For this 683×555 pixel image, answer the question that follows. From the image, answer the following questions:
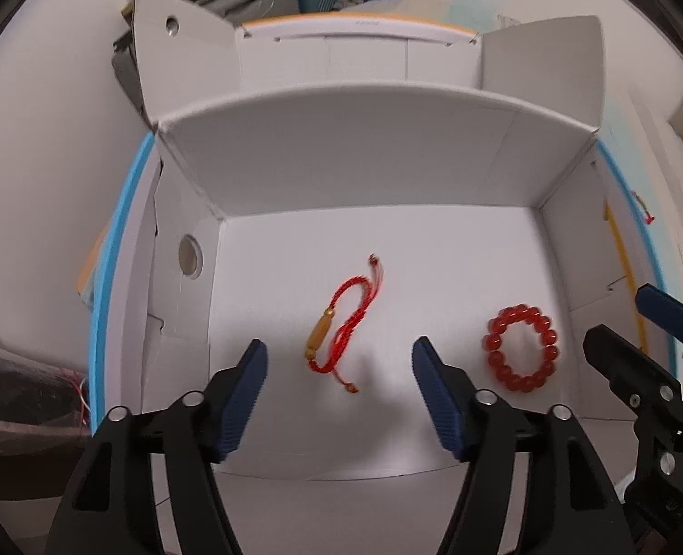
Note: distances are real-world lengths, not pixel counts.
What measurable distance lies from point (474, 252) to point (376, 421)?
0.157 m

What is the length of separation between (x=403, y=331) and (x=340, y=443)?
0.095 meters

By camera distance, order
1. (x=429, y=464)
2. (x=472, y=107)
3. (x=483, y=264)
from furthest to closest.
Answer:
(x=483, y=264) > (x=429, y=464) > (x=472, y=107)

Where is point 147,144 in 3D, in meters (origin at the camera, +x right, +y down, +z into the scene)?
(-0.116, -0.080, 0.122)

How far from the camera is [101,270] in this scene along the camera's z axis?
96mm

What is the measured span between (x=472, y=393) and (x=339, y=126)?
158 millimetres

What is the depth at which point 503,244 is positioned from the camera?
222 millimetres

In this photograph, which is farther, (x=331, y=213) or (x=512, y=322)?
(x=331, y=213)

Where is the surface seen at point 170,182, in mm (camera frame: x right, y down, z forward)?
(-114, -63, 153)

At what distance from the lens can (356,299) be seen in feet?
0.683

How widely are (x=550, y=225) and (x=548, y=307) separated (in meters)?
0.086

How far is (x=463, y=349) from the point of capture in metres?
0.193

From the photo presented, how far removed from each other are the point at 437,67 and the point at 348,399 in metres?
0.405

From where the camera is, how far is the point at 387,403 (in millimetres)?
182

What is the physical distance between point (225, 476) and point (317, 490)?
73mm

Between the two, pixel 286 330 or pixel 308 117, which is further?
pixel 286 330

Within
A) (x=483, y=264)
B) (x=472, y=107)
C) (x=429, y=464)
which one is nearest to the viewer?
(x=472, y=107)

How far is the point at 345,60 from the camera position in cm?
27.8

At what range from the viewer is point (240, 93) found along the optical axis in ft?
0.425

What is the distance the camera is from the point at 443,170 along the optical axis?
7.67 inches

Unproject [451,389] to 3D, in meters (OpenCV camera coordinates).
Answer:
(0.035, 0.036, 0.079)

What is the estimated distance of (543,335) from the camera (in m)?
0.187
